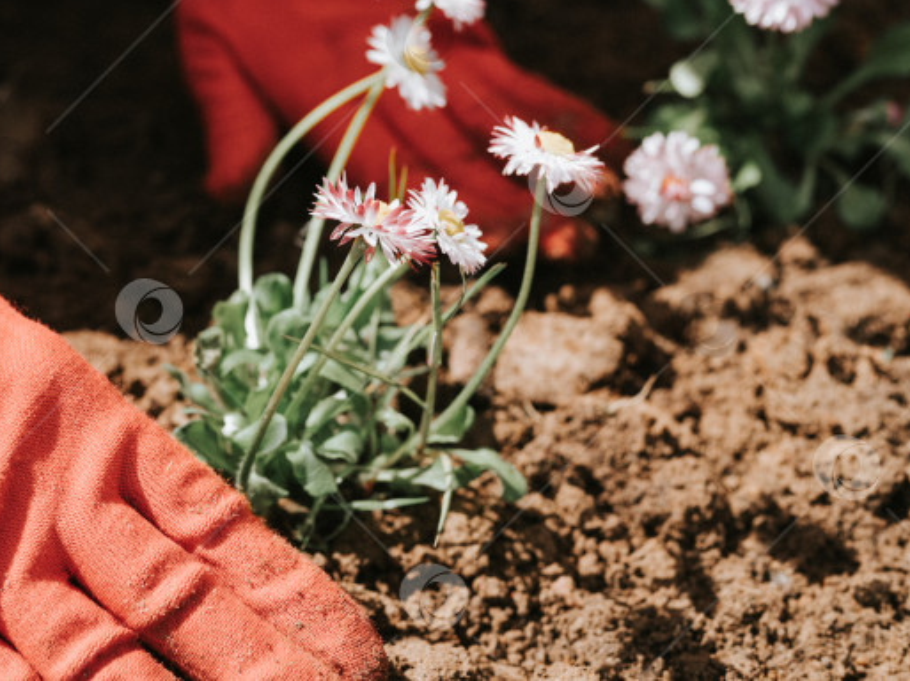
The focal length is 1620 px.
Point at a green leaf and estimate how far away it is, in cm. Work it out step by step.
Location: (387, 502)
Edge pixels: (350, 506), (428, 499)
Size in the image = sqrt((428 - 350)**2 + (506 - 499)**2) = 78 px
Real size ~ 2.4 cm
Depth = focal length * real size / size in the image = 1620 * 2.4 / 78 = 49.8 cm
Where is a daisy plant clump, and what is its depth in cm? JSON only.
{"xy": [337, 321], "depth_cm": 52.5}
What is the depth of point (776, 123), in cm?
64.7
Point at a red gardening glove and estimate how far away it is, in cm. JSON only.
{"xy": [320, 46], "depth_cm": 62.8}
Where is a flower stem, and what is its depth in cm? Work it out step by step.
Location: (263, 185)
Edge pixels: (245, 334), (369, 75)
Size in the image = sqrt((369 - 245)**2 + (334 - 75)**2) = 287 px
Real size ~ 9.5 cm
Depth = focal length * real size / size in the image = 1620 * 9.5 / 287 = 53.6 cm
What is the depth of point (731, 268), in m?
0.615
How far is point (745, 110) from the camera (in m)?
0.644
